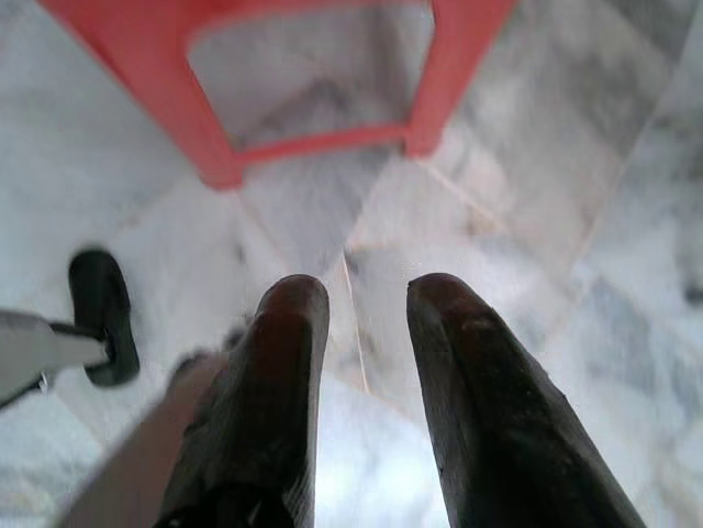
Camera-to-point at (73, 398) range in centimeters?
62.0 cm
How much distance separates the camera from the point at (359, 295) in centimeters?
62.8 cm
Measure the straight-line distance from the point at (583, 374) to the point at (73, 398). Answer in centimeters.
73.4 cm
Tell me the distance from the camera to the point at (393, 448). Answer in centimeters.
63.6 cm
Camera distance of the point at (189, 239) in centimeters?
61.5 cm
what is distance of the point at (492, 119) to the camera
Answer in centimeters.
63.4 cm
